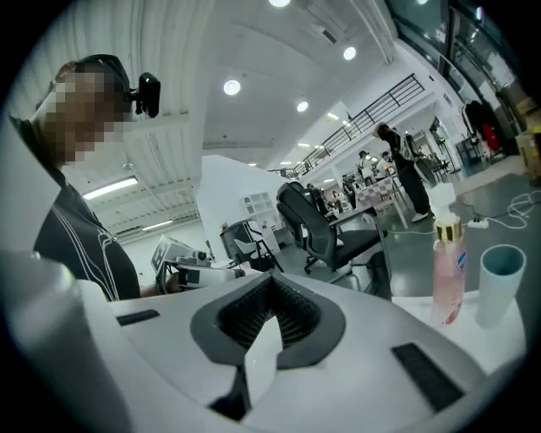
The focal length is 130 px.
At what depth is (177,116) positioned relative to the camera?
1329 mm

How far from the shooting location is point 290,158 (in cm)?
919.5

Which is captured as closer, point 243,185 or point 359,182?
point 359,182

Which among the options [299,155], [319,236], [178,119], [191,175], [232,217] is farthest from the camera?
[299,155]

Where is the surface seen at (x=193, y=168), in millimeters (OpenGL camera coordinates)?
(-1630, 925, -2376)

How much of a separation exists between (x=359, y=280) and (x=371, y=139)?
564.8 cm

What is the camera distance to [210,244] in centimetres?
263.6

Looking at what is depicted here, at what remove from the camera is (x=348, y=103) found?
4.273m

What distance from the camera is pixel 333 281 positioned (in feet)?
3.911

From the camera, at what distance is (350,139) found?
480.1 cm

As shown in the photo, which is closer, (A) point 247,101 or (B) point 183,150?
(B) point 183,150

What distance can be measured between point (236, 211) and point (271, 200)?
1.565m

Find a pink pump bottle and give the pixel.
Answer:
[447, 270]

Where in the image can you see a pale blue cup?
(501,283)

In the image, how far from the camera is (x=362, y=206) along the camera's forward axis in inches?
71.12

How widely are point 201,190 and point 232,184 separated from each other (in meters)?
1.078

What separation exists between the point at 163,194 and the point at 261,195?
301.6cm

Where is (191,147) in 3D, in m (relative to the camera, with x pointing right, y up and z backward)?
(-1.344, 1.094, -1.810)

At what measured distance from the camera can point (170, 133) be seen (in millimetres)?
1557
